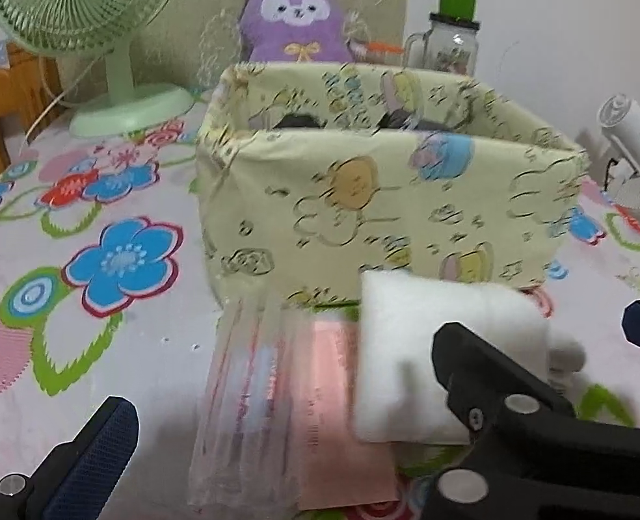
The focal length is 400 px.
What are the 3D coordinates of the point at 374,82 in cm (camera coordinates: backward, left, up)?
(-27.8, -4.1, 13.3)

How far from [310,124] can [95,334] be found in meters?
0.192

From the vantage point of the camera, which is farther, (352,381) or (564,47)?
(564,47)

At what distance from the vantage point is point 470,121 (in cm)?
28.4

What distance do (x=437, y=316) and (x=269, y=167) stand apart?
88mm

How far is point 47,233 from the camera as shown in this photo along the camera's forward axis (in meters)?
0.260

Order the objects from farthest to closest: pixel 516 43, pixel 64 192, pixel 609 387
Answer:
pixel 516 43 > pixel 64 192 > pixel 609 387

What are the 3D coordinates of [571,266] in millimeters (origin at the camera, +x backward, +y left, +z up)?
(-261, -191, -2)

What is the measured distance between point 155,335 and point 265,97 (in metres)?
0.184

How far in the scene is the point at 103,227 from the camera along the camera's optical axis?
0.267 metres

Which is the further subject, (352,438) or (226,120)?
(226,120)

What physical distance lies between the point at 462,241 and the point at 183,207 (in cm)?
20.2

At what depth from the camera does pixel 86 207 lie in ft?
0.949

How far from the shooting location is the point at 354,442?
0.149m

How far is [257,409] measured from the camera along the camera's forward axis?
5.56 inches

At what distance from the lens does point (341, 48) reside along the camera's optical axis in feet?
1.559

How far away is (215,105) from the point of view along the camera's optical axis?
0.598ft

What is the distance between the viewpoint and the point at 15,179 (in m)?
0.335

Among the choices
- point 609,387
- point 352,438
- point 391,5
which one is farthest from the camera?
point 391,5

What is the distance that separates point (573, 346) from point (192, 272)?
0.221 metres

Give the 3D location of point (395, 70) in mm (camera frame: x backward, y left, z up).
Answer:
(-276, -58, 144)

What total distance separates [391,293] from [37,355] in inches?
7.32

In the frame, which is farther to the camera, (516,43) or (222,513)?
(516,43)
